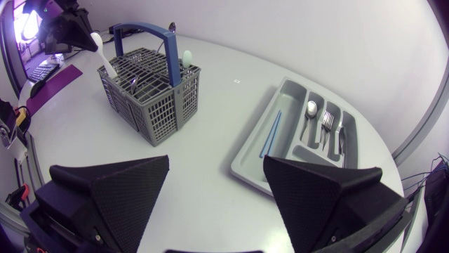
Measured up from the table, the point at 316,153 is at 5 cm.
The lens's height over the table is 27 cm.
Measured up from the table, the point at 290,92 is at 2 cm.
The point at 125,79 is 12 cm above the table.
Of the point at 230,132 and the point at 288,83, the point at 288,83 is higher.
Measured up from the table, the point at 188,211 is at 0 cm.
